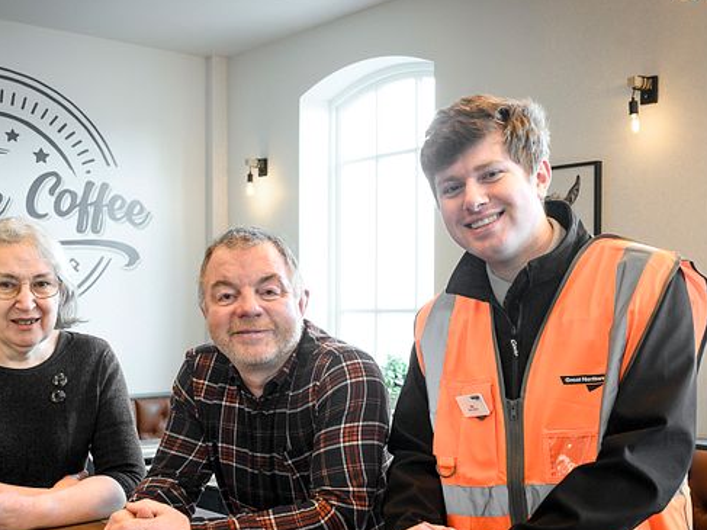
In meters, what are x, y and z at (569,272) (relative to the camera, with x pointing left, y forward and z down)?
(-0.38, 1.77, 0.01)

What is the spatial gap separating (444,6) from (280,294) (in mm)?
4516

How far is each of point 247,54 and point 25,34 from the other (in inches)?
68.5

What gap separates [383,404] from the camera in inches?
78.2

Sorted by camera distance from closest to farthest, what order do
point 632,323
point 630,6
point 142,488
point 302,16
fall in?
1. point 632,323
2. point 142,488
3. point 630,6
4. point 302,16

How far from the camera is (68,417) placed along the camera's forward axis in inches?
89.9

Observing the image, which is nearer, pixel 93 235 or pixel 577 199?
pixel 577 199

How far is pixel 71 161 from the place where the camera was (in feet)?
23.5

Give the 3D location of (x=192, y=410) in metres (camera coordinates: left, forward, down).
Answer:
(0.36, 2.17, 0.32)

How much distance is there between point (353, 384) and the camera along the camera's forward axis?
1.96 m

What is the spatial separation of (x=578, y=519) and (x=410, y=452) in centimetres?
42

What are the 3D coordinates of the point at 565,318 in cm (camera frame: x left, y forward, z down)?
(-36, 171, 9)

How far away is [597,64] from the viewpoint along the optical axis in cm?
528

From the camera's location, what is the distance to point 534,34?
18.4 ft

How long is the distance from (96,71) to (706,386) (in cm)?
486

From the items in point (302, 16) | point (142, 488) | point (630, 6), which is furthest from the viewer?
point (302, 16)

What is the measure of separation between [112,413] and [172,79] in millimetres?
5825

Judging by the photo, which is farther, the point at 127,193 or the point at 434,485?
the point at 127,193

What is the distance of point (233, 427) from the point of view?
211 centimetres

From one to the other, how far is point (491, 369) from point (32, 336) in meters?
1.12

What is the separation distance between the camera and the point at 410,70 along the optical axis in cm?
687

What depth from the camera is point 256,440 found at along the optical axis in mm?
2072

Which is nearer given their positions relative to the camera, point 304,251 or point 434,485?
point 434,485
